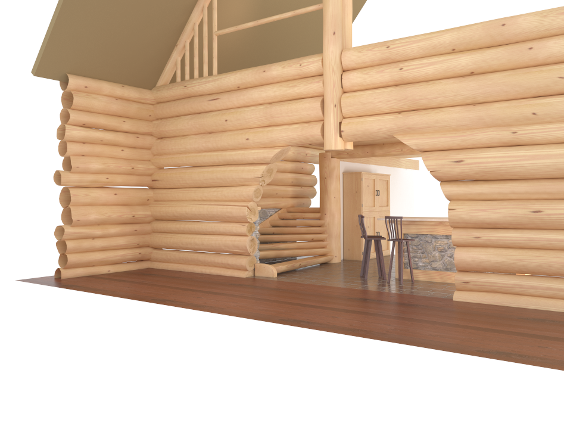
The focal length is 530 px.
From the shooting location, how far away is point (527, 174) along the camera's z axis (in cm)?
800

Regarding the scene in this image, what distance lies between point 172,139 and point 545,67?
8.15 metres

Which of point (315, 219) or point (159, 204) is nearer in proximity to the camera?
point (159, 204)

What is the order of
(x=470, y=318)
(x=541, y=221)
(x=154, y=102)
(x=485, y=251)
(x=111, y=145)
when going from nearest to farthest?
(x=470, y=318) < (x=541, y=221) < (x=485, y=251) < (x=111, y=145) < (x=154, y=102)

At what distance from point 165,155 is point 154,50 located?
8.10ft

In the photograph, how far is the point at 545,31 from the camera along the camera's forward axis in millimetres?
7893

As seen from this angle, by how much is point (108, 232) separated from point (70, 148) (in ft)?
6.84

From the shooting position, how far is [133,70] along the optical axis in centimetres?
1233

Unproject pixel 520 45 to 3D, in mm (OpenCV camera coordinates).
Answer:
(3674, -2552, 8087)

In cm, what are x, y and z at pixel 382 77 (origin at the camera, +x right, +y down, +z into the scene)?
(179, -240, 944)

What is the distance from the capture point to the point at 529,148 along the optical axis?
8.00 meters

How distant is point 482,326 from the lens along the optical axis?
681 cm

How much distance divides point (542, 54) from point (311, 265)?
7053 mm

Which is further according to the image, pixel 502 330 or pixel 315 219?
pixel 315 219

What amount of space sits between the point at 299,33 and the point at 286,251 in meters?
6.66

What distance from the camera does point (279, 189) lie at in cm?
1423

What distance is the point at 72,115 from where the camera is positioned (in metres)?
11.2

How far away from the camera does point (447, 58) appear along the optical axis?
344 inches

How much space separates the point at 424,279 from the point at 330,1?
5731mm

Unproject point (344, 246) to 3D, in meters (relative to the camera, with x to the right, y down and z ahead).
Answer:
(1.73, 0.97, 14.65)

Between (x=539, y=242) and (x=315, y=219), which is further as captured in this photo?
(x=315, y=219)

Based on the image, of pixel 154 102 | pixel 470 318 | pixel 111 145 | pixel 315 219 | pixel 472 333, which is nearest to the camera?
pixel 472 333

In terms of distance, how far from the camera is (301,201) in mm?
15081
